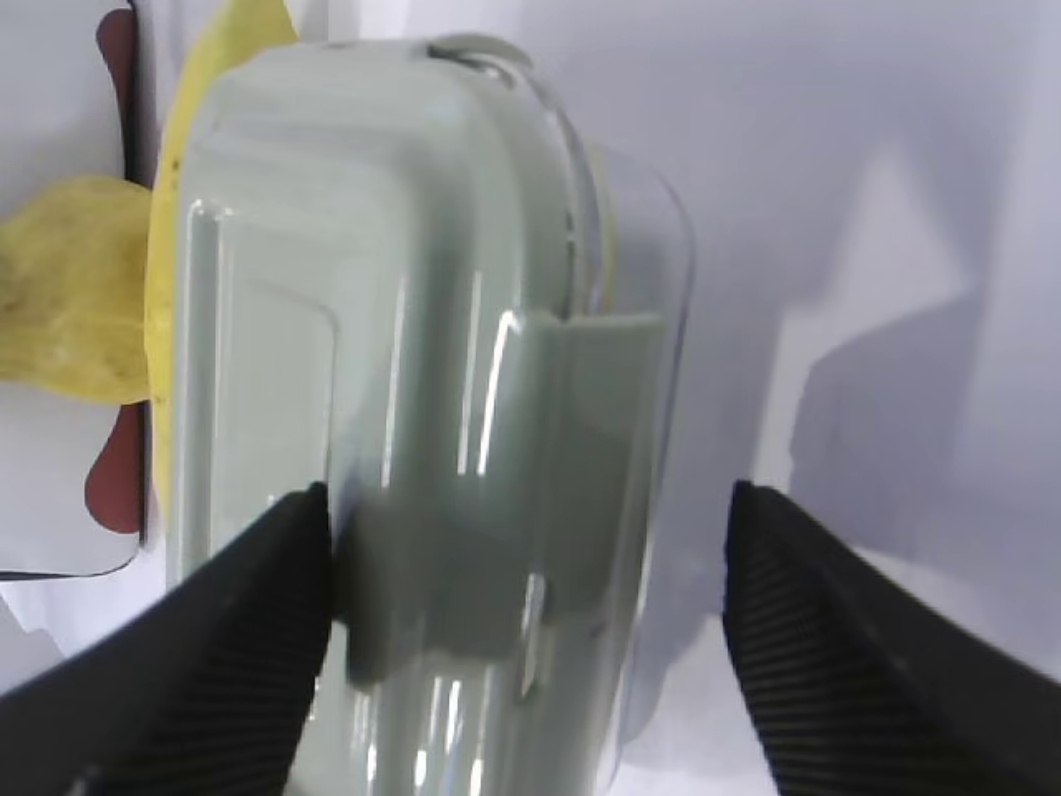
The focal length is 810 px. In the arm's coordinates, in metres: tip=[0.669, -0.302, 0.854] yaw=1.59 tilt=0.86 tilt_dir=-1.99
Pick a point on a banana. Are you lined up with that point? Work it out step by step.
Banana: pixel (231, 50)
Where the gripper would land if lowered straight down: (526, 538)
Error right in the image ≈ -0.118 m
Error up in the image ≈ 0.095 m
Image right, in the arm's axes = (cos(yaw), sin(yaw)) = (cos(1.59), sin(1.59)) = (-0.019, 1.000)
Image up, in the arm's axes = (-sin(yaw), cos(yaw)) = (-1.000, -0.019)
Move = error right · image right + error up · image up = -0.118 · (-0.019, 1.000) + 0.095 · (-1.000, -0.019) = (-0.093, -0.120) m
Goal = tip + move = (0.669, -0.302) + (-0.093, -0.120) = (0.576, -0.422) m
Length of the move = √((-0.093)² + (-0.120)²) = 0.152 m
Lined up (within 0.02 m)? 0.152 ≥ 0.02, so no
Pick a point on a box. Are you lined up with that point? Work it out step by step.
Box: pixel (415, 330)
Where the gripper would land if lowered straight down: (526, 538)
Error right in the image ≈ 0.008 m, ignoring height (the point only appears left of the landing spot because of the viewpoint)
Error up in the image ≈ 0.032 m
Image right, in the arm's axes = (cos(yaw), sin(yaw)) = (cos(1.59), sin(1.59)) = (-0.019, 1.000)
Image up, in the arm's axes = (-sin(yaw), cos(yaw)) = (-1.000, -0.019)
Move = error right · image right + error up · image up = 0.008 · (-0.019, 1.000) + 0.032 · (-1.000, -0.019) = (-0.032, 0.007) m
Goal = tip + move = (0.669, -0.302) + (-0.032, 0.007) = (0.637, -0.295) m
Length of the move = √((-0.032)² + 0.007²) = 0.033 m
Lined up (within 0.02 m)? 0.033 ≥ 0.02, so no
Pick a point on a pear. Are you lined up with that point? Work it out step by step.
Pear: pixel (65, 305)
Where the gripper would land if lowered straight down: (526, 538)
Error right in the image ≈ -0.180 m
Error up in the image ≈ 0.030 m
Image right, in the arm's axes = (cos(yaw), sin(yaw)) = (cos(1.59), sin(1.59)) = (-0.019, 1.000)
Image up, in the arm's axes = (-sin(yaw), cos(yaw)) = (-1.000, -0.019)
Move = error right · image right + error up · image up = -0.180 · (-0.019, 1.000) + 0.030 · (-1.000, -0.019) = (-0.027, -0.181) m
Goal = tip + move = (0.669, -0.302) + (-0.027, -0.181) = (0.642, -0.483) m
Length of the move = √((-0.027)² + (-0.181)²) = 0.183 m
Lined up (within 0.02 m)? 0.183 ≥ 0.02, so no
